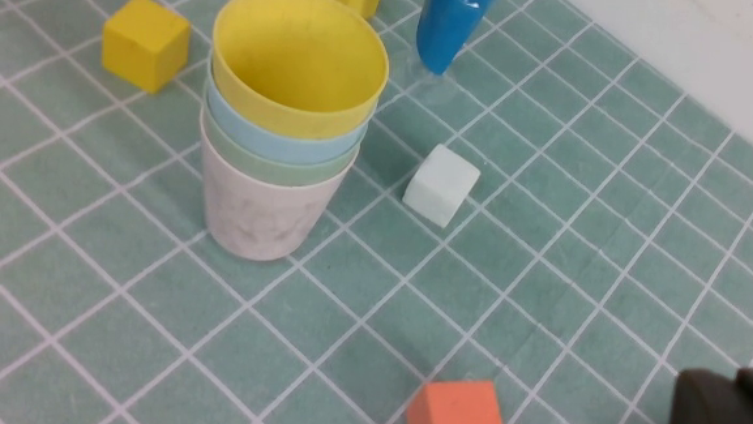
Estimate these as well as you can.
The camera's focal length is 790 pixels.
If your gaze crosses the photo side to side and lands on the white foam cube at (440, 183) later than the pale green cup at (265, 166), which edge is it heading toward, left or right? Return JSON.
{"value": "right"}

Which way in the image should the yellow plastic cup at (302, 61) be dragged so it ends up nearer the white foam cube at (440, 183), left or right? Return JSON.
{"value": "right"}

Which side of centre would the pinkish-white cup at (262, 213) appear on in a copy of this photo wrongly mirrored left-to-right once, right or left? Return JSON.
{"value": "right"}

